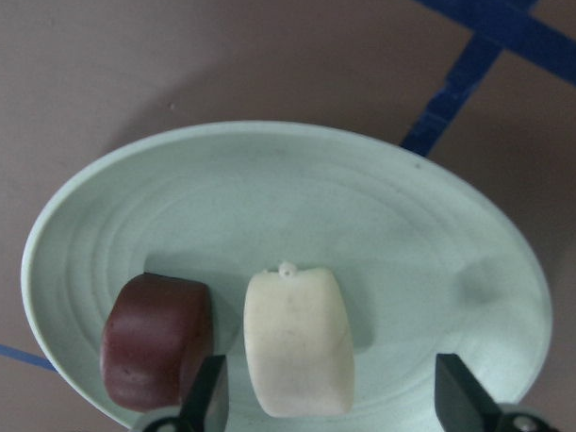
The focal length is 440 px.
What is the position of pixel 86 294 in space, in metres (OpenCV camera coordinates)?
(-0.085, 0.033, 0.186)

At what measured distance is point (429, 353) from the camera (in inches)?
7.73

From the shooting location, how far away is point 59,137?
153 millimetres

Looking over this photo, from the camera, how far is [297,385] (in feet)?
0.509

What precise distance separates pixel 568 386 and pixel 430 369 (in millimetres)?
70

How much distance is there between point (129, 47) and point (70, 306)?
111 millimetres

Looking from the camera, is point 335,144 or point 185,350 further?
point 185,350

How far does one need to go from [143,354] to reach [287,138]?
0.098 meters

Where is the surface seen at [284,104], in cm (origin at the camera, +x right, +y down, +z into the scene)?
(-0.1, -3.5, 13.7)

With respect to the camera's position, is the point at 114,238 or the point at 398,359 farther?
the point at 398,359

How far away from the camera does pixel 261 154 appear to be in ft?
0.467

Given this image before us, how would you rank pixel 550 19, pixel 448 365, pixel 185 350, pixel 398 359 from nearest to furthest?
pixel 550 19 → pixel 448 365 → pixel 185 350 → pixel 398 359

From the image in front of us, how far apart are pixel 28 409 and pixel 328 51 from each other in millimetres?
276

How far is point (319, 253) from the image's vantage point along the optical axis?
0.170 metres

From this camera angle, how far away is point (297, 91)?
5.30 inches

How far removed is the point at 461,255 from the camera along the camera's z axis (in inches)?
6.26

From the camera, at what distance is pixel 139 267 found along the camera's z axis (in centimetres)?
18.3

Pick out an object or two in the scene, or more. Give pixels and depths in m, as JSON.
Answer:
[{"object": "brown bun", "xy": [153, 337], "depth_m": 0.163}, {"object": "white bun", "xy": [299, 339], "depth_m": 0.151}]
